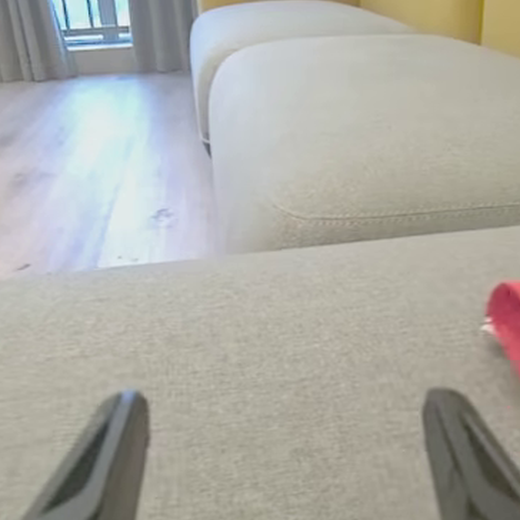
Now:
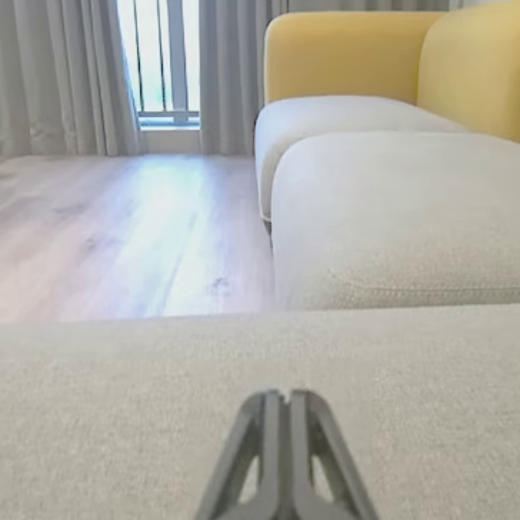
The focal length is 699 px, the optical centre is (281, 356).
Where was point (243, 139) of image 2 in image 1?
[179, 54]
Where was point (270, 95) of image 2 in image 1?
[203, 3]
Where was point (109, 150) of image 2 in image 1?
[35, 75]
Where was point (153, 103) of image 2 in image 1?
[79, 20]
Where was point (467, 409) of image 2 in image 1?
[430, 379]
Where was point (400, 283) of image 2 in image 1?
[348, 210]
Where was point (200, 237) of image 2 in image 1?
[138, 165]
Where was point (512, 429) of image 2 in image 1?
[486, 404]
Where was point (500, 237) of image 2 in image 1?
[457, 150]
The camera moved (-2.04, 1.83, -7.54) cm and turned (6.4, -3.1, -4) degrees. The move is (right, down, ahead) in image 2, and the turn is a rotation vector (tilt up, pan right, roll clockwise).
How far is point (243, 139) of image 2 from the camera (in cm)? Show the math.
In image 1: (179, 54)
Lens distortion: small
Without the rotation = (179, 54) rotated by (-6.4, 3.1, 4) degrees = (238, 139)
Parallax in x = 238 - 243 = -5 px, too small to triangulate
Depth by eye ≈ 363.6 cm
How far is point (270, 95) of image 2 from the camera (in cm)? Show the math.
In image 1: (203, 3)
Lens distortion: small
Without the rotation = (203, 3) rotated by (-6.4, 3.1, 4) degrees = (265, 94)
Parallax in x = 265 - 270 = -5 px, too small to triangulate
Depth by eye ≈ 279.7 cm
